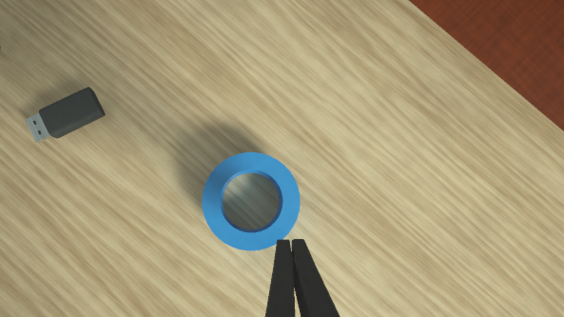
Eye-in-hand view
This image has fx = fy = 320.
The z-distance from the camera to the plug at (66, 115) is 0.173 m.
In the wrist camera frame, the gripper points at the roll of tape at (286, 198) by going up.
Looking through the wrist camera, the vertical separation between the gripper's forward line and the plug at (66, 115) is 0.051 m up.
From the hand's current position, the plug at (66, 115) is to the left.
